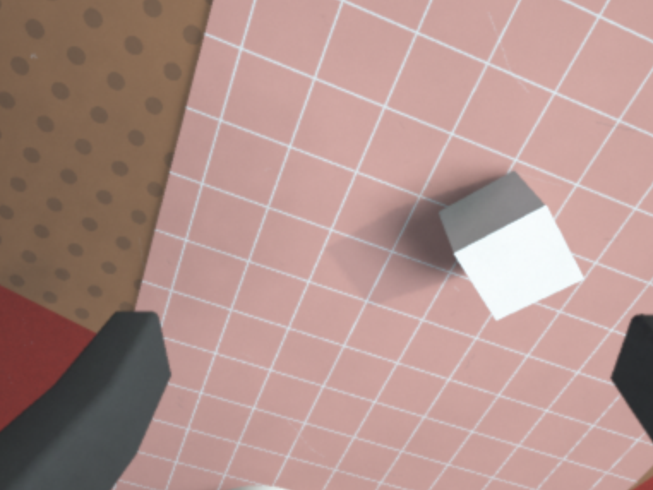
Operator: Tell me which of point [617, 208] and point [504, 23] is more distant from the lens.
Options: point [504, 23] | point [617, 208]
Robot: point [617, 208]
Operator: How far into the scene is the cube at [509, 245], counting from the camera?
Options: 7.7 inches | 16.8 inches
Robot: 7.7 inches
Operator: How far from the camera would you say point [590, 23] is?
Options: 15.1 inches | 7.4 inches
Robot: 7.4 inches
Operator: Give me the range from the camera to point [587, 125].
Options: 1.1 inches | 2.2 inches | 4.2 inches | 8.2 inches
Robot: 8.2 inches
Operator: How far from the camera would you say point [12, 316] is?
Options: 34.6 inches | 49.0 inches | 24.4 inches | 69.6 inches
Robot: 49.0 inches
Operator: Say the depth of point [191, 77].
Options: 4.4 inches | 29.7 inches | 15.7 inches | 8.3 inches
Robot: 8.3 inches
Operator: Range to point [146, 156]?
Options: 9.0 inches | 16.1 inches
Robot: 9.0 inches
